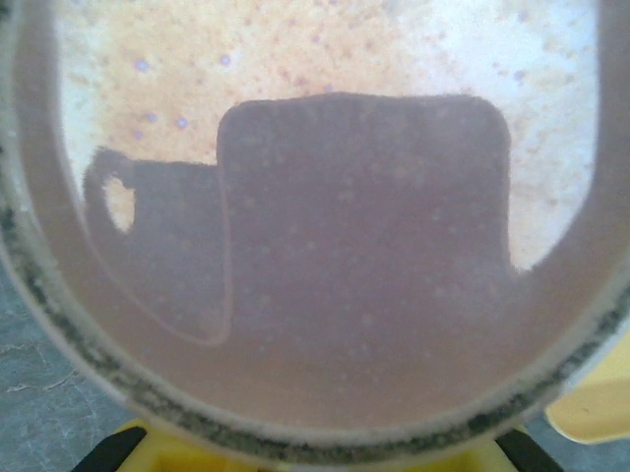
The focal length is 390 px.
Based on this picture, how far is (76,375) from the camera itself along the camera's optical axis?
0.852 ft

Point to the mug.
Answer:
(325,246)

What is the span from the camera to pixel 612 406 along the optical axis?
0.29m

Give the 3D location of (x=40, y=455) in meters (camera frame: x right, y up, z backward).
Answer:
(-0.179, -0.145, -0.255)

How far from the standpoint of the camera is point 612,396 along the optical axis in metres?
0.29

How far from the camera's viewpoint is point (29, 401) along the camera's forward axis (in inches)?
10.08

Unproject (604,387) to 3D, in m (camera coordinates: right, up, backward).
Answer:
(0.224, -0.115, -0.291)

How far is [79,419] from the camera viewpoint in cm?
25.8

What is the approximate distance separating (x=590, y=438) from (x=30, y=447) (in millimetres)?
395

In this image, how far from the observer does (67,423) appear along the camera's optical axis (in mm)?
258

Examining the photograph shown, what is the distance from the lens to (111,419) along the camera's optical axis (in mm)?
260

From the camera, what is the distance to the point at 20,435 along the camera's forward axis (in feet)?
0.83
